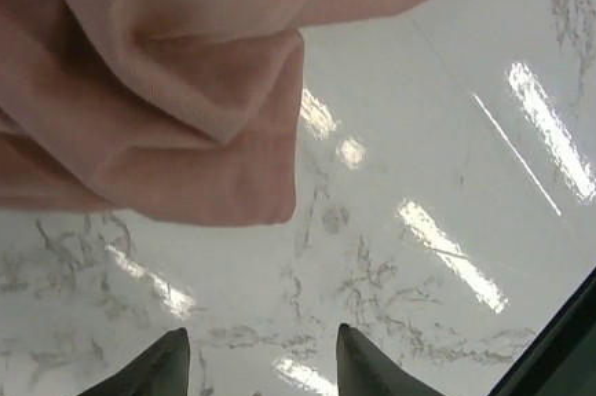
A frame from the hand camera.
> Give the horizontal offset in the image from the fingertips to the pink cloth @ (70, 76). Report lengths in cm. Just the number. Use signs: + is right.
-5.0
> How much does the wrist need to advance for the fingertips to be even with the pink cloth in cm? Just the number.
5.0
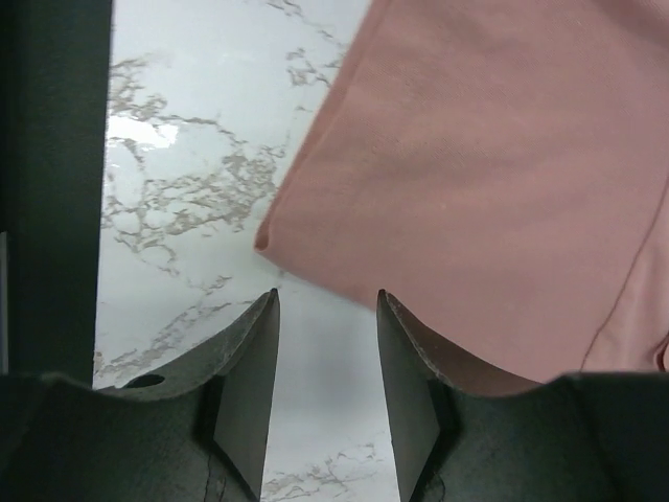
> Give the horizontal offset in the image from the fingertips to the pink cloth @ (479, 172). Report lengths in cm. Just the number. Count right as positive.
6.4
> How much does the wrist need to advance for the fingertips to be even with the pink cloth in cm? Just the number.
5.6
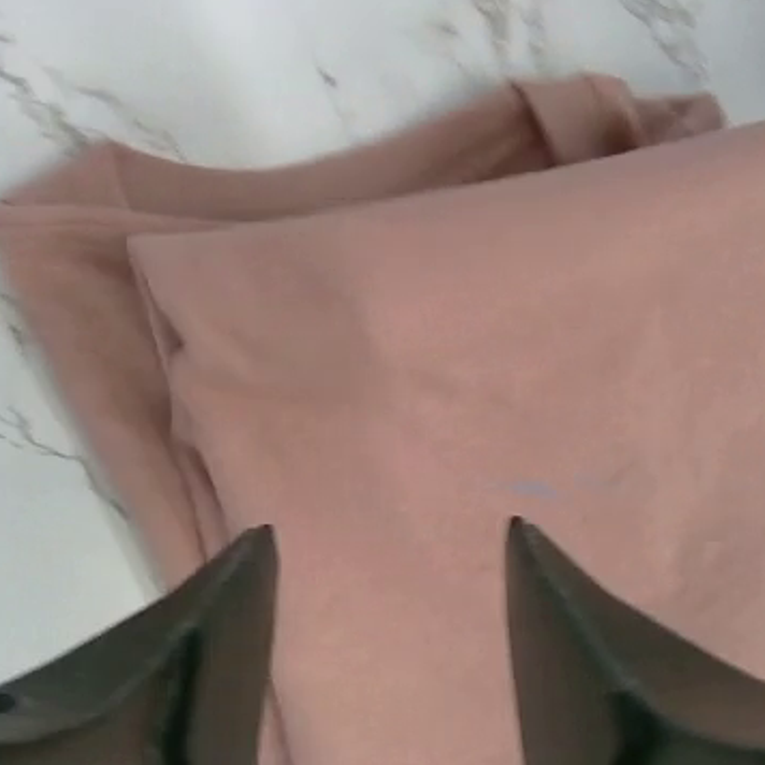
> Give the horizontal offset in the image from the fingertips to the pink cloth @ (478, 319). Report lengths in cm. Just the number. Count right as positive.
2.5
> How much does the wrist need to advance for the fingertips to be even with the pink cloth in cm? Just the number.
10.0
